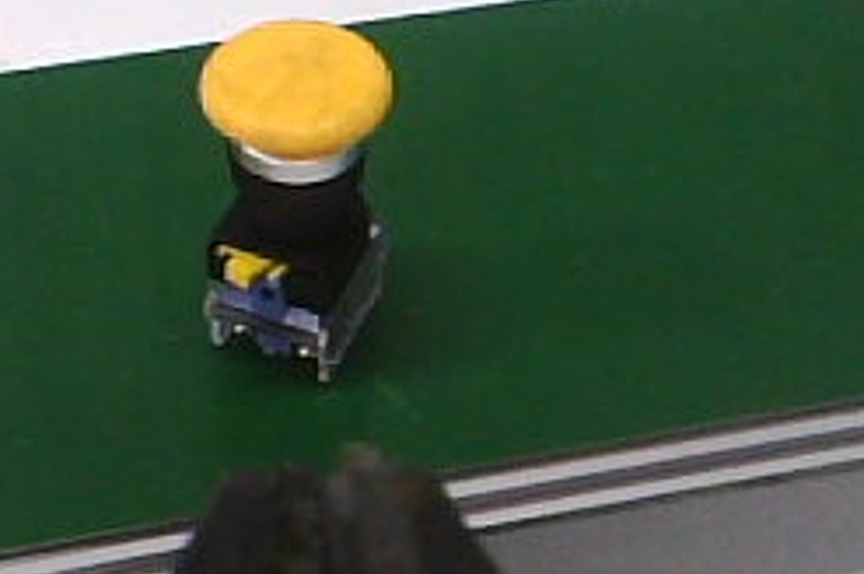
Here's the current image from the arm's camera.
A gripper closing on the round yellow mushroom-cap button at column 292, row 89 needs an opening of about 3.7 cm.
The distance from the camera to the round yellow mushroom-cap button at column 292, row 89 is 33.8 cm.
